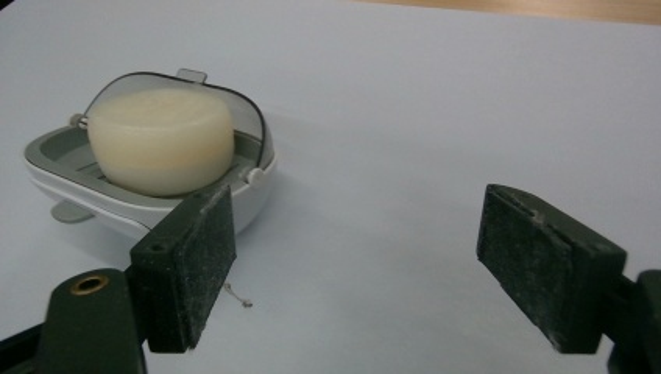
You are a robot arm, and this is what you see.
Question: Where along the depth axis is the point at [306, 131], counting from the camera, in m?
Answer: Approximately 0.231 meters.

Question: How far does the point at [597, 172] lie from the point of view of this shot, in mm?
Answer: Approximately 181 millimeters.

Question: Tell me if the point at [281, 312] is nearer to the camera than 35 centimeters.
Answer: Yes.

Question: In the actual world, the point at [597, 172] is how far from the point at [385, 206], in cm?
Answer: Approximately 11.5 centimeters.

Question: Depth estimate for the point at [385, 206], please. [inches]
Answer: Approximately 7.4 inches.

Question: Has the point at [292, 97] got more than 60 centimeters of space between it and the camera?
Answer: No.

